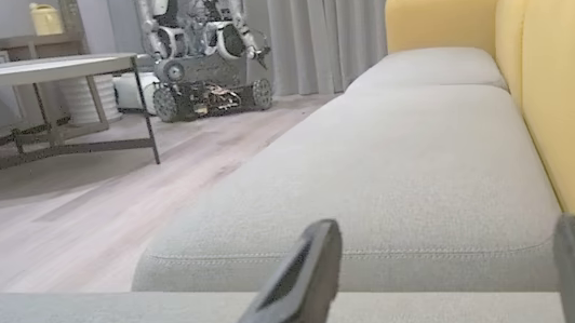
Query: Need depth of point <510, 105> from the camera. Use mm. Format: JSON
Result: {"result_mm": 1273}
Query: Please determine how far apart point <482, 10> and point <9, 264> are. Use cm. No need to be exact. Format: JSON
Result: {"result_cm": 223}
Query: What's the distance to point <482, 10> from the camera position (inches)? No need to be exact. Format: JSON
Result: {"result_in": 103}
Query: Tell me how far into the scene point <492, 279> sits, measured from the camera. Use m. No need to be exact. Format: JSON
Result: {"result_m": 0.57}
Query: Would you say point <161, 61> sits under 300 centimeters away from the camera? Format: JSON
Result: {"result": false}
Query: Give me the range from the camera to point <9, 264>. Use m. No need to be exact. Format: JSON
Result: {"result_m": 1.68}
